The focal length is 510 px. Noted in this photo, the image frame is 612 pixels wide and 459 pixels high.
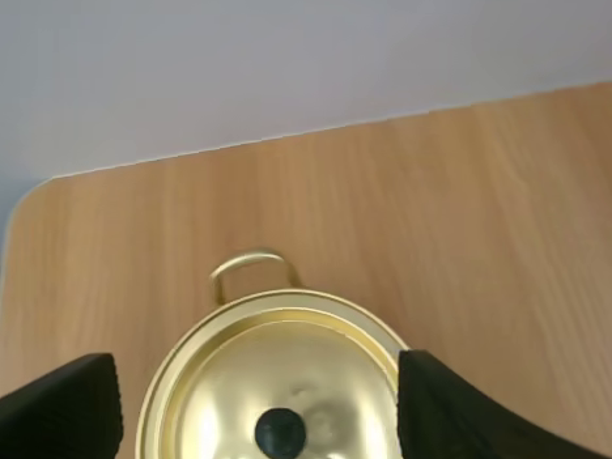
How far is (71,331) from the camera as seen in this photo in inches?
16.08

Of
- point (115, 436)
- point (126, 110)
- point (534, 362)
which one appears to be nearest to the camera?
point (115, 436)

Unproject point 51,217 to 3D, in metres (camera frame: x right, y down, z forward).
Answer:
(-0.227, -0.010, 0.455)

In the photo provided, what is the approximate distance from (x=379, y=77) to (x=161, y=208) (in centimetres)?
21.3

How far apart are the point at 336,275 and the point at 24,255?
274mm

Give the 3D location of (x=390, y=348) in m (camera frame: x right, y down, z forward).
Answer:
(0.049, 0.069, 0.293)

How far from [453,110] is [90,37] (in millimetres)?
290

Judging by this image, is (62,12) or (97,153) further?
(97,153)

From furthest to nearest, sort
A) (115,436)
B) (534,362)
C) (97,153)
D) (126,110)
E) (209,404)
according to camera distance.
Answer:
1. (97,153)
2. (126,110)
3. (534,362)
4. (209,404)
5. (115,436)

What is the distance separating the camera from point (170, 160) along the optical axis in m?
0.461

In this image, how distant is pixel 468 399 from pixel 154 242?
1.239ft

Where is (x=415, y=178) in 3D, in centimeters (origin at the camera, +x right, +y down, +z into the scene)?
(9.0, -4.2, 42.1)

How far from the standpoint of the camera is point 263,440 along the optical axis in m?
0.265

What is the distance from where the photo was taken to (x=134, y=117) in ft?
1.321

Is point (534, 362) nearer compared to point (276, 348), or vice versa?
point (276, 348)

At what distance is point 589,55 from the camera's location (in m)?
0.404

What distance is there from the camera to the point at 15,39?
0.318 m

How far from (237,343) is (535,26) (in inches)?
12.09

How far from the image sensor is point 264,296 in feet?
1.048

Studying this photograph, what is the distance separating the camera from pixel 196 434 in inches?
11.43

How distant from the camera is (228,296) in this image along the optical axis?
15.79 inches

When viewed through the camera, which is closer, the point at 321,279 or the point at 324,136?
the point at 321,279

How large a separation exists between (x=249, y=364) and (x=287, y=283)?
106mm
